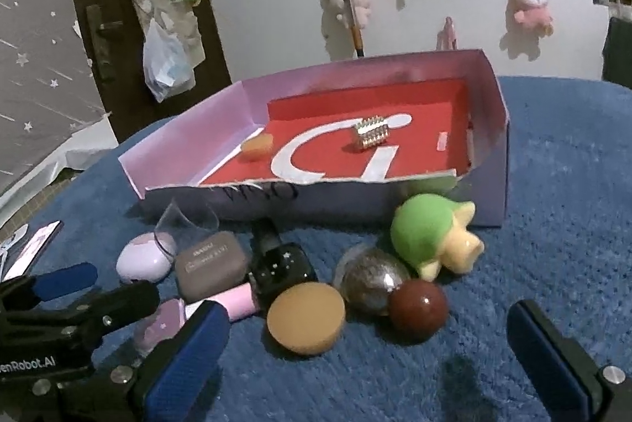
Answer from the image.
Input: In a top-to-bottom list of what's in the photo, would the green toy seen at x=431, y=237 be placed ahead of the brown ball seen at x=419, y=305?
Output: yes
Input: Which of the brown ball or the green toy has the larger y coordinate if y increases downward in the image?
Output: the brown ball
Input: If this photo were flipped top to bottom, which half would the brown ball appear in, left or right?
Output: right
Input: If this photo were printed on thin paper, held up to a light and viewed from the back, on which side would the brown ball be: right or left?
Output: left
